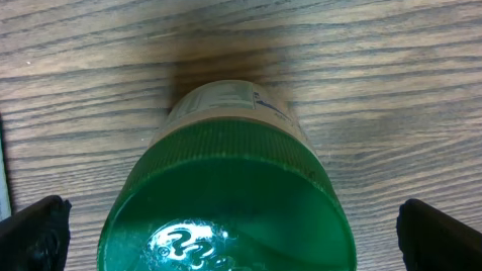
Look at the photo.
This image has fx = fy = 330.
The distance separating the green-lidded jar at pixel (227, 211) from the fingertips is two centimetres.
